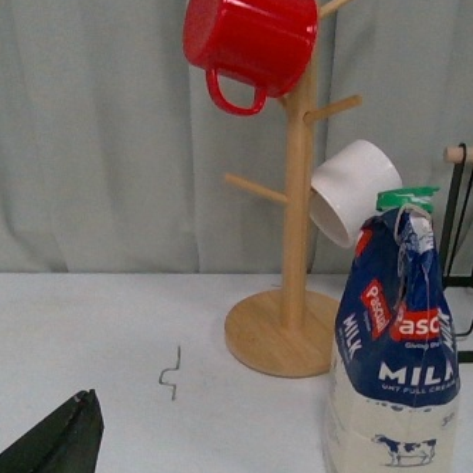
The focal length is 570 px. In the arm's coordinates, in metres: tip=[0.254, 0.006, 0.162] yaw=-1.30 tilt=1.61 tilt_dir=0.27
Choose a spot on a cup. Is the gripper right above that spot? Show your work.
Cup: pixel (250, 27)
Where the gripper would land: below the image
Offset right in the image ≈ -0.023 m
Offset up in the image ≈ 0.311 m
Image right, in the arm's axes = (cos(yaw), sin(yaw)) = (cos(-1.30), sin(-1.30)) = (0.267, -0.964)
Image up, in the arm's axes = (-sin(yaw), cos(yaw)) = (0.964, 0.267)
Move = offset right × image right + offset up × image up = -0.023 × (0.267, -0.964) + 0.311 × (0.964, 0.267) = (0.294, 0.105) m
New position = tip + move = (0.254, 0.006) + (0.294, 0.105) = (0.548, 0.111) m
Distance to move = √(0.294² + 0.105²) = 0.312 m
Lined up (within 0.02 m)? 0.312 ≥ 0.02, so no
